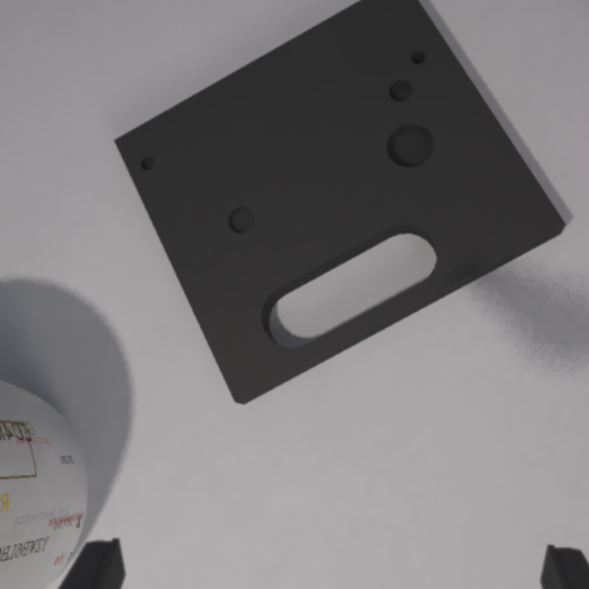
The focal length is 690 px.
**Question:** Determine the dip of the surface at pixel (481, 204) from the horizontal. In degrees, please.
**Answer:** 0

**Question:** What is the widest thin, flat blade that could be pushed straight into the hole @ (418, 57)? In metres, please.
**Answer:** 0.01

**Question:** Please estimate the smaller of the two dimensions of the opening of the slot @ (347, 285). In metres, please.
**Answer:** 0.04

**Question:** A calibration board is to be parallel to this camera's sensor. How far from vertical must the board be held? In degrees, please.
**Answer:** 72

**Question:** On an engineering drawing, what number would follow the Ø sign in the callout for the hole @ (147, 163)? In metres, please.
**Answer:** 0.01

